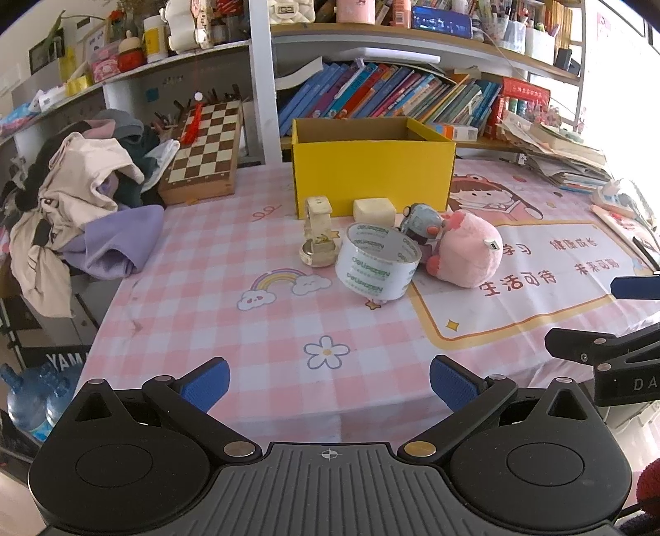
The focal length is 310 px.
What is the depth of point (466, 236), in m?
0.292
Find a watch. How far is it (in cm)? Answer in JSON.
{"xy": [318, 231], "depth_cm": 31.8}
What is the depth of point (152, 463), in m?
0.049
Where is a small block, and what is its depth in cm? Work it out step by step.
Location: (373, 210)
Edge pixels: (352, 208), (396, 213)
Size in the image = sqrt((396 - 352)**2 + (213 - 208)**2) = 44 px
True size ~ 6.1 cm
Depth = focal length * true size / size in the image = 310 * 6.1 / 44 = 43.0 cm
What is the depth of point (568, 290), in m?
0.318
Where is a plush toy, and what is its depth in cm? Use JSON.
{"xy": [468, 252], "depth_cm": 29.3}
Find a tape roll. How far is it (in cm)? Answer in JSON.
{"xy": [378, 262], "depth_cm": 27.7}
